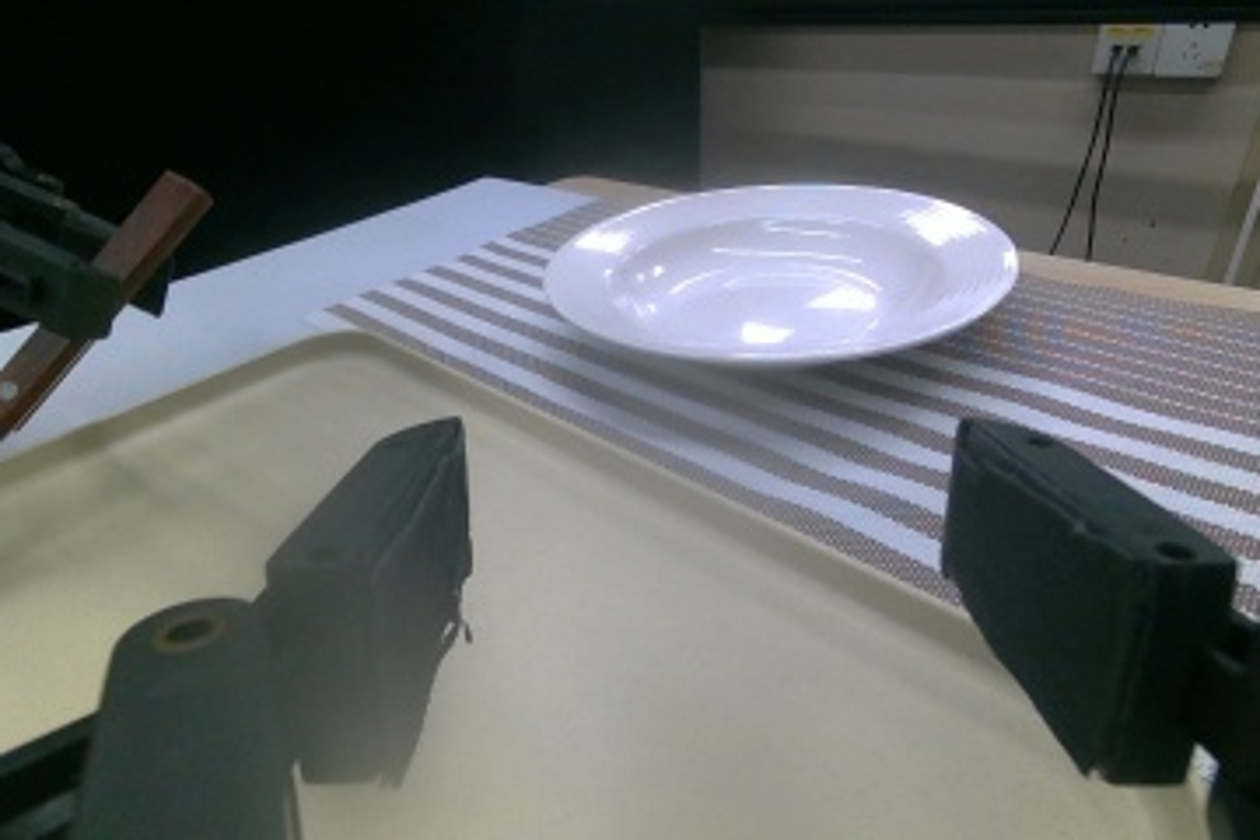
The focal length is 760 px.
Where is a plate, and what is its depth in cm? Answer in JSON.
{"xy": [757, 274], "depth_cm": 40.1}
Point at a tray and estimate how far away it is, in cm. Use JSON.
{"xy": [708, 687], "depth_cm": 19.1}
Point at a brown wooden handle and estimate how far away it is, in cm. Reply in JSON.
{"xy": [173, 204], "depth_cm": 24.5}
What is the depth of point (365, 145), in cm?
92.7
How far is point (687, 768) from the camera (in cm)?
17.3
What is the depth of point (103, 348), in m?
0.417
